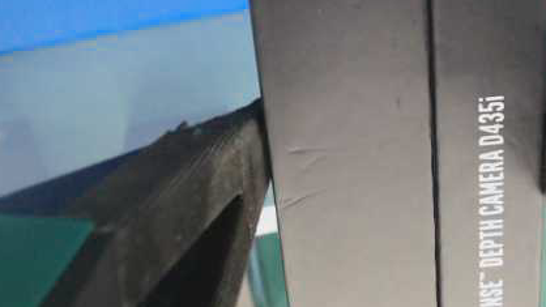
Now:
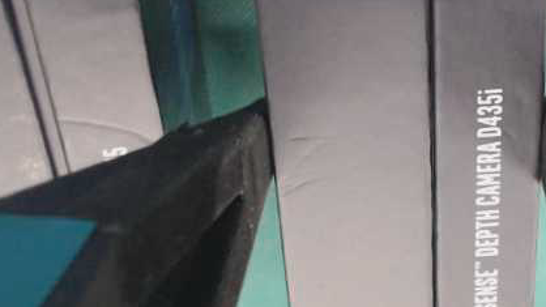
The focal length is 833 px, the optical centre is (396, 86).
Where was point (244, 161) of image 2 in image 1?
on the gripper
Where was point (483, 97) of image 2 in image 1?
moved
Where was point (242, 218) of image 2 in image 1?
on the gripper
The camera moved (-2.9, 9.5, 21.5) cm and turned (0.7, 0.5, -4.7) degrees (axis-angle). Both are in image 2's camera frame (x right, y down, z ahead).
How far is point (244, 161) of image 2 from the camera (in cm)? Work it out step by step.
Same point in image 1: it moves with the camera, so can't triangulate
Estimated depth ≈ 14.8 cm
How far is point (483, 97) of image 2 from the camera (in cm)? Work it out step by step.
Same point in image 1: it moved, so can't triangulate
Estimated depth ≈ 15.8 cm
